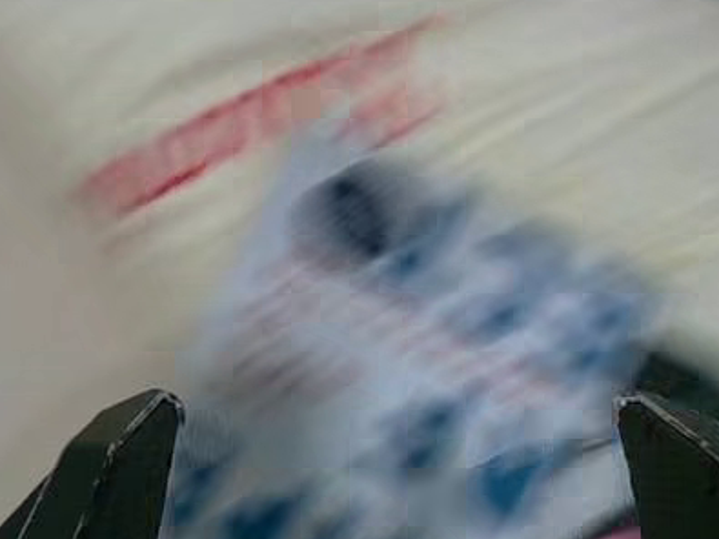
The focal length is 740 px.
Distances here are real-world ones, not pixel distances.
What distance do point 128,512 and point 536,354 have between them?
7.69 inches

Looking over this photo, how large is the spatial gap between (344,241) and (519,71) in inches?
4.00

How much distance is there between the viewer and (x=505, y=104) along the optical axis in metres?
0.293

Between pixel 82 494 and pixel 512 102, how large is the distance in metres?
0.250

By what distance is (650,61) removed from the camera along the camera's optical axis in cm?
30.3

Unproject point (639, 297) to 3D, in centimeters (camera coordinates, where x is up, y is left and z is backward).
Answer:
(-1.0, -9.9, -26.2)

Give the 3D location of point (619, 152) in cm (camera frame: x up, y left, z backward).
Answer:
(4.4, -9.9, -28.6)

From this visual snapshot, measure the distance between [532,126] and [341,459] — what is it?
5.73 inches

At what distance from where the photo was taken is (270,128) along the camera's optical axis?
279 millimetres

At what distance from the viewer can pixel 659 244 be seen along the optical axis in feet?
0.886

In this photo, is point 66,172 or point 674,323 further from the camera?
point 66,172

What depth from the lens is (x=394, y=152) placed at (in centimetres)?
27.8

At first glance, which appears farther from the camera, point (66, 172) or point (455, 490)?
point (66, 172)

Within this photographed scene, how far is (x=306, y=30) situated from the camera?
0.292 meters

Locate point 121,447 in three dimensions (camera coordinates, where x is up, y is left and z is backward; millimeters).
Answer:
(-21, 28, -86)

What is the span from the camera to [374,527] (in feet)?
0.853

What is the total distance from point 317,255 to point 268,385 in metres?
0.050

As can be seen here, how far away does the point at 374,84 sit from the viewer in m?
0.291

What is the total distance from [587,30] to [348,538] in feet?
0.723

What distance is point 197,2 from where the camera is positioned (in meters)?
0.292
